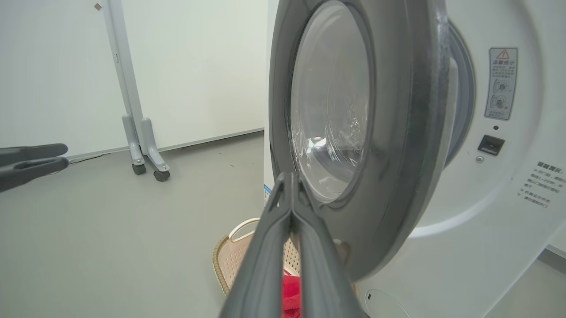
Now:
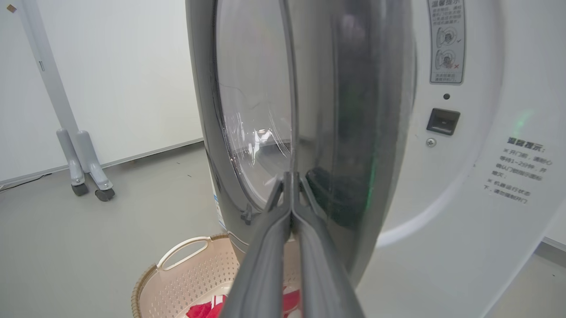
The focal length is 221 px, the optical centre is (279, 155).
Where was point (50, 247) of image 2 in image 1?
[120, 216]
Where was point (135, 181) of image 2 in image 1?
[186, 167]
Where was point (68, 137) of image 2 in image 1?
[133, 122]
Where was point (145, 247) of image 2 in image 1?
[200, 224]
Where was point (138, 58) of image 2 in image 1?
[195, 56]
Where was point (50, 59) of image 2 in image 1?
[124, 52]
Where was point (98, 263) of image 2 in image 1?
[162, 232]
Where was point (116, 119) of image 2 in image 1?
[170, 109]
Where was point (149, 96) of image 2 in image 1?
[200, 91]
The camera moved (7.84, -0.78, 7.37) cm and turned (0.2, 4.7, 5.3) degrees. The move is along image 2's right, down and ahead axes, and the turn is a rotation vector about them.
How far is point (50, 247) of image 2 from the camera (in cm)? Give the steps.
Match in image 1: (120, 216)
Lens distortion: too large to triangulate
Estimated depth ≈ 54.9 cm
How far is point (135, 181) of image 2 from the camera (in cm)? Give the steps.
Match in image 1: (186, 167)
Lens distortion: small
Corrected for the turn = (186, 167) rotated by (-0.2, -4.7, -5.3) degrees = (165, 178)
Shift in x = 165 - 135 = 30 px
Pixels from centre = 165 - 279 = -114 px
Depth = (focal length × move right - pixels from centre × move ahead) / shift = (221 × 7.84 - (-114) × 7.37) / 30 = (1732.64 - (-840.18)) / 30 = 2572.82 / 30 = 85.8 cm
